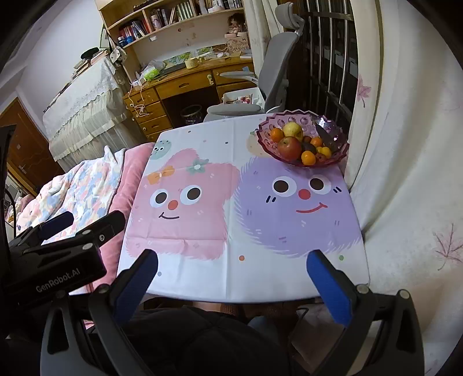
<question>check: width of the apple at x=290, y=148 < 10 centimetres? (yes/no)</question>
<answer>Yes.</answer>
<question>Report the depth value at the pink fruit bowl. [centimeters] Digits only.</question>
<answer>52.8</answer>
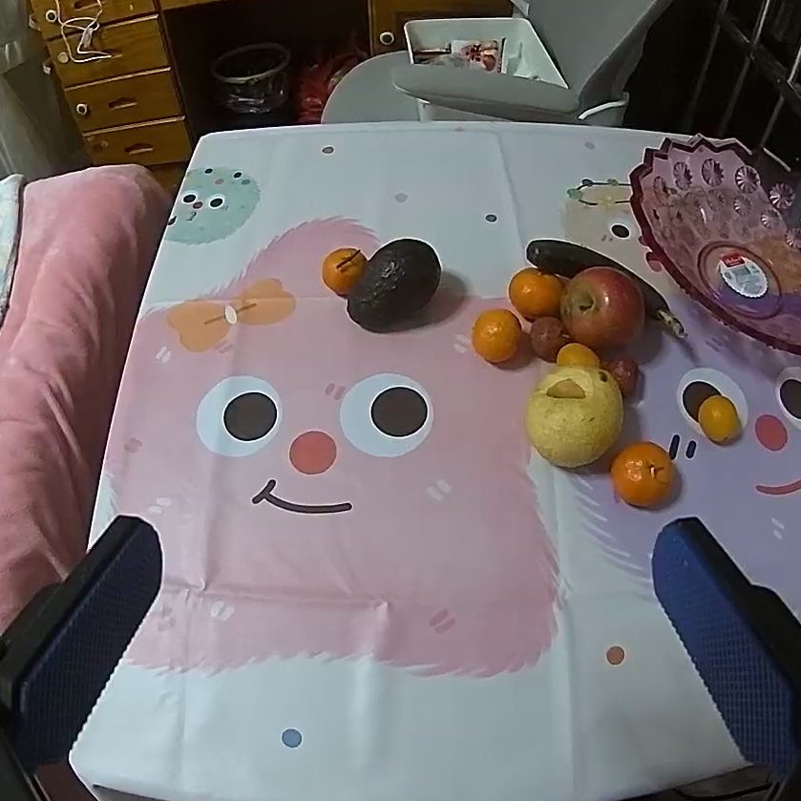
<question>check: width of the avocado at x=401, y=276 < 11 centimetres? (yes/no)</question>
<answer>Yes.</answer>
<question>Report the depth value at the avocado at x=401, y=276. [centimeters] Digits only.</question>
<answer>45.0</answer>
